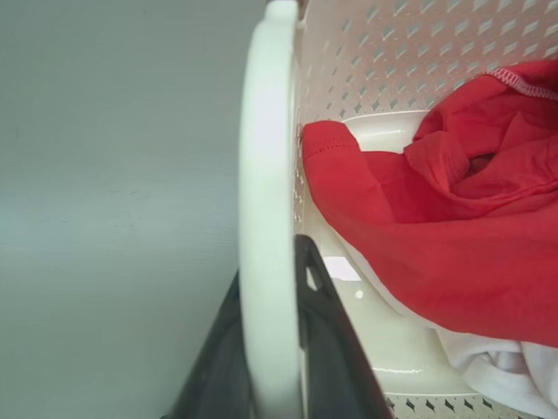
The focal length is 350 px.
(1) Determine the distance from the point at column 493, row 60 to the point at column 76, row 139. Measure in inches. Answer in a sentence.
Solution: Between the point at column 493, row 60 and the point at column 76, row 139, the distance is 13.9 inches.
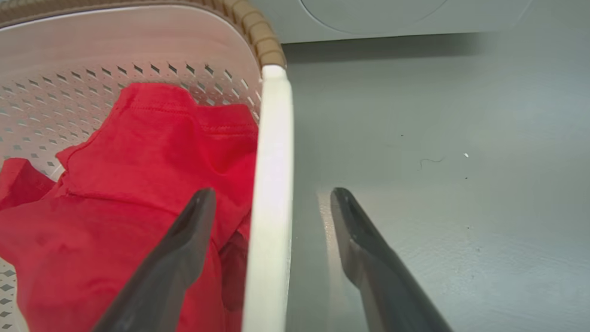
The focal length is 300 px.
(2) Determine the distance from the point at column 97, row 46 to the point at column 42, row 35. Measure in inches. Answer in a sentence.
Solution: Between the point at column 97, row 46 and the point at column 42, row 35, the distance is 1.4 inches.
